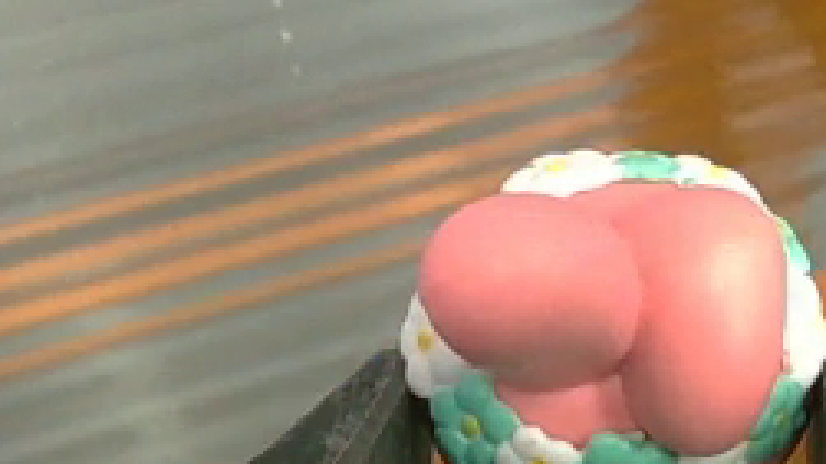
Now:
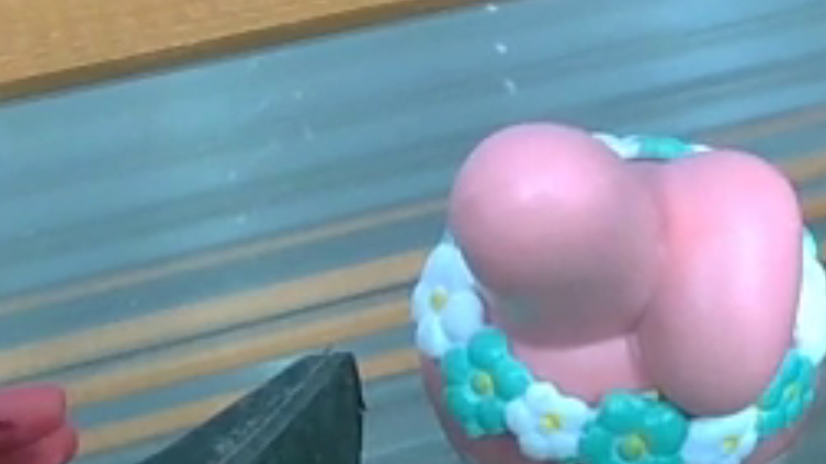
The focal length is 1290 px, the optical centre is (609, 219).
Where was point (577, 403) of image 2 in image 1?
moved
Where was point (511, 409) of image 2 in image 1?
moved
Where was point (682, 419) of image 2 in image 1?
moved
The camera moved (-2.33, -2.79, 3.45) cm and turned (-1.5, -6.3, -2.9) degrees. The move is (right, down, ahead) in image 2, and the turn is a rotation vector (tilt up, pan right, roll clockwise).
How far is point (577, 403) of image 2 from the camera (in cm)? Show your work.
Match in image 1: it moved, so can't triangulate
Depth ≈ 12.1 cm
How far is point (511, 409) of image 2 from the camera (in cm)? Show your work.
Match in image 1: it moved, so can't triangulate
Depth ≈ 12.2 cm
